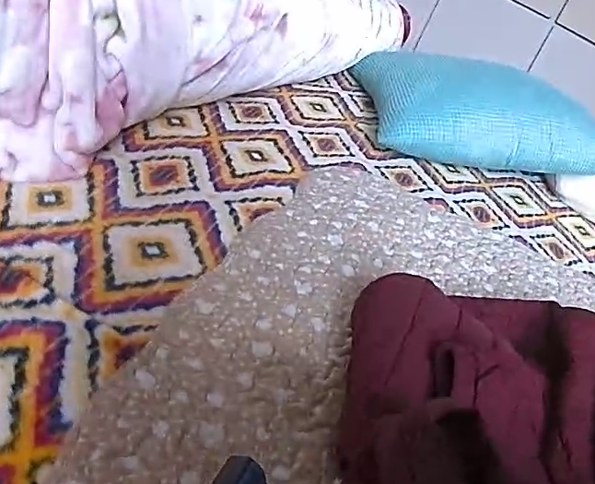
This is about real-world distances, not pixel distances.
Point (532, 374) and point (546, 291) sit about 30 centimeters from each other.
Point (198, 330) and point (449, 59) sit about 74 centimeters from each other.
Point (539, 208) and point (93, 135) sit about 71 centimeters from each other.
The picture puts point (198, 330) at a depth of 43 centimeters.
